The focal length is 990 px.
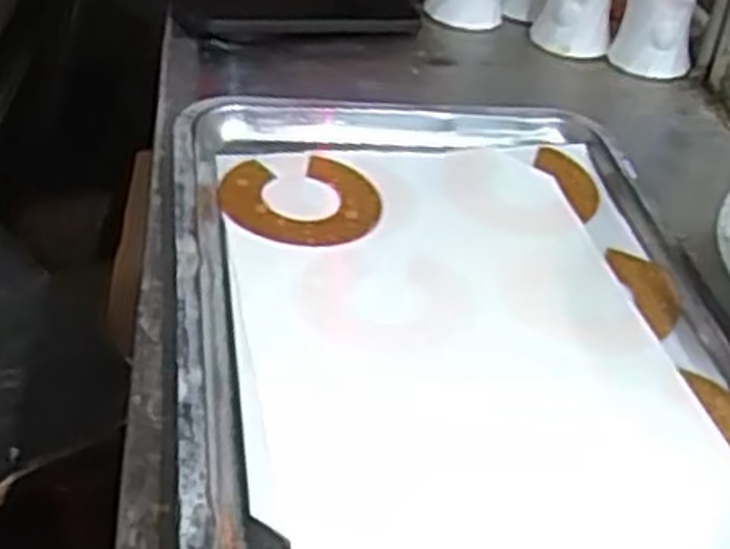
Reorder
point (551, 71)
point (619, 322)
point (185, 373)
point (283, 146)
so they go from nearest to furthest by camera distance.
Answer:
point (185, 373) → point (619, 322) → point (283, 146) → point (551, 71)

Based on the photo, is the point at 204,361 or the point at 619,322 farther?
the point at 619,322

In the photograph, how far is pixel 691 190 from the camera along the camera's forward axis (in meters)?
0.655

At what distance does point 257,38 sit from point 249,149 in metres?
0.157

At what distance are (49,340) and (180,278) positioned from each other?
24.0cm

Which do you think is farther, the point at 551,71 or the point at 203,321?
the point at 551,71

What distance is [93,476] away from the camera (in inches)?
22.88

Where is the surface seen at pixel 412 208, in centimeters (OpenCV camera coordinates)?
(2.7, -3.6, 54.7)

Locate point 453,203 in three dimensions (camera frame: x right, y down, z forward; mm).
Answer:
(50, -40, 552)

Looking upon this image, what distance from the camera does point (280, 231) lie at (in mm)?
514

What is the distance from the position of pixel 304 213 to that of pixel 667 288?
0.628ft

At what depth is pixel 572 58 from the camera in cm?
73.5

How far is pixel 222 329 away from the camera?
44.8 centimetres

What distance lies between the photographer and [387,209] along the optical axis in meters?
0.539

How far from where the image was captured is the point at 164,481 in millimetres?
372

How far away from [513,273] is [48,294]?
1.162 ft

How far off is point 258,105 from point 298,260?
12.5cm

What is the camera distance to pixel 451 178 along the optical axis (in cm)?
57.7

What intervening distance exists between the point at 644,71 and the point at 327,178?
11.46 inches

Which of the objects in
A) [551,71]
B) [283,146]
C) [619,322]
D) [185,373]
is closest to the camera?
[185,373]

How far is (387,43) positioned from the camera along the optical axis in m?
0.712

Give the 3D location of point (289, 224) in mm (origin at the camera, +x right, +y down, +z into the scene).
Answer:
(-38, -25, 517)

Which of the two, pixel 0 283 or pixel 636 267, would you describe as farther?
pixel 0 283
